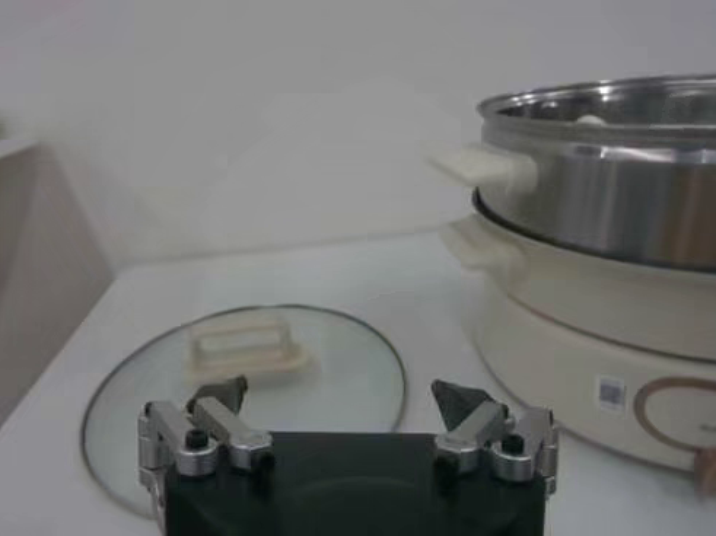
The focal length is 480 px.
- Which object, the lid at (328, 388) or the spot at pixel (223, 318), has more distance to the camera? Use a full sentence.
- Comparing the spot at pixel (223, 318) and the lid at (328, 388), the more distant object is the spot at pixel (223, 318).
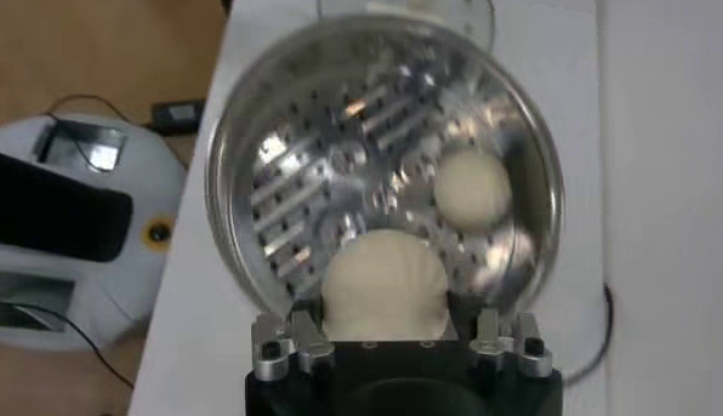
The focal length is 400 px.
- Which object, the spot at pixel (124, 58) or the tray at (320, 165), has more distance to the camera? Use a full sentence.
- Comparing the tray at (320, 165) and the spot at pixel (124, 58), the more distant object is the spot at pixel (124, 58).
